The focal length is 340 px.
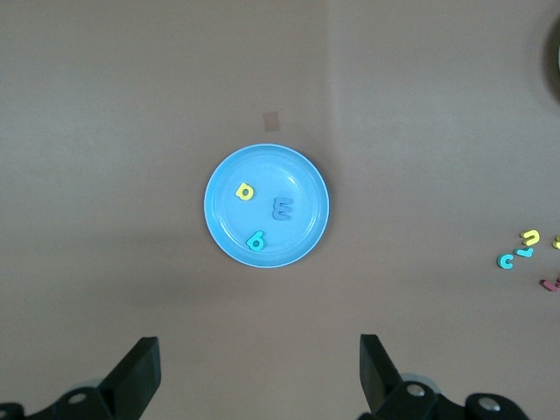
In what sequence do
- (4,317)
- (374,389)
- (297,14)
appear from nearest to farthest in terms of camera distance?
1. (374,389)
2. (297,14)
3. (4,317)

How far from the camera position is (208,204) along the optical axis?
0.54 metres

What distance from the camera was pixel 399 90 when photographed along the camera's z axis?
53.8 centimetres

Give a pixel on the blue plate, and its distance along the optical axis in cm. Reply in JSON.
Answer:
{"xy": [266, 157], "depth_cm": 54.2}

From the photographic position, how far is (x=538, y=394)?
59.9 centimetres

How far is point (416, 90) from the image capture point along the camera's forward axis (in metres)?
0.54

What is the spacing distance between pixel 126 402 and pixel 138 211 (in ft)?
1.59

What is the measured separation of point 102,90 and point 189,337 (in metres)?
0.43

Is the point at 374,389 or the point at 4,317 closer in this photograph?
the point at 374,389

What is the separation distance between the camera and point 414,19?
20.67 inches

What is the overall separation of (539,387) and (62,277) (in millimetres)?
856

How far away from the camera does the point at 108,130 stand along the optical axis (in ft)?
1.79

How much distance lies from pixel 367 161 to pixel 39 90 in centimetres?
54.0

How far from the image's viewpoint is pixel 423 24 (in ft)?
1.73

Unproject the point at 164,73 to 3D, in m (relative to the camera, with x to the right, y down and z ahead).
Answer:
(-0.187, -0.222, 0.535)

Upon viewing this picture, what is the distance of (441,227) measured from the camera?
56.4 centimetres

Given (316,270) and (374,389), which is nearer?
(374,389)

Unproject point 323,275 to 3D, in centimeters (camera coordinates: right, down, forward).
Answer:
(6.9, 10.4, 57.4)
